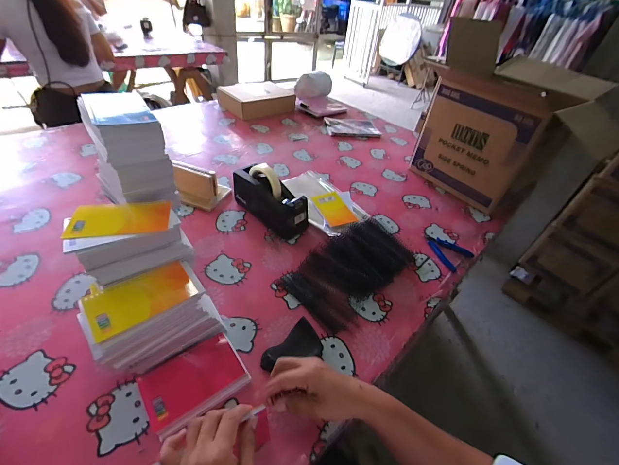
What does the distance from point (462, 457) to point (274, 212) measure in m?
0.53

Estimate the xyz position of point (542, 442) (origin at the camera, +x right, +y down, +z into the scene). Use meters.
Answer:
(0.941, 0.845, 1.177)

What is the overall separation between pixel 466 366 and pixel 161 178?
4.910ft

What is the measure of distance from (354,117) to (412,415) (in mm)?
1257

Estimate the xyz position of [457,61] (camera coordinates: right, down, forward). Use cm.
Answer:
(59.5, -68.5, 117.0)

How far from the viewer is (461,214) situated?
0.84 m

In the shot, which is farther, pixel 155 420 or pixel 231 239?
pixel 231 239

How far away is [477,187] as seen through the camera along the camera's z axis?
84.0cm

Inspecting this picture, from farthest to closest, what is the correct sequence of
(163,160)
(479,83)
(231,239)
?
(479,83), (231,239), (163,160)

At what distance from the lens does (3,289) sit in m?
0.51

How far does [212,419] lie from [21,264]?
0.52 metres

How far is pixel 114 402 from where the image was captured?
0.41m

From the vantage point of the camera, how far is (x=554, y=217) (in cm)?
155.5

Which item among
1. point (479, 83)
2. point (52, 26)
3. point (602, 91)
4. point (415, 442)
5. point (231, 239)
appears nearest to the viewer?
point (415, 442)

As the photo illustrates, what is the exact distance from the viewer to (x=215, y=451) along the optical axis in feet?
0.94

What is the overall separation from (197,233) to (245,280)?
17.8 centimetres

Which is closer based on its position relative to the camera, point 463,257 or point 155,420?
point 155,420

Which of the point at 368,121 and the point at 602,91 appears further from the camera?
the point at 368,121

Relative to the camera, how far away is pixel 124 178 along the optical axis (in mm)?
446

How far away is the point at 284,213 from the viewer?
25.77 inches

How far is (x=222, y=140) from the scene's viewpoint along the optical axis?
1.03 meters

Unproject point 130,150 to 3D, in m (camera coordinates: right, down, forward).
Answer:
(-0.265, -0.122, 0.432)

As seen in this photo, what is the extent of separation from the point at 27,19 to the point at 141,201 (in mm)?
1407
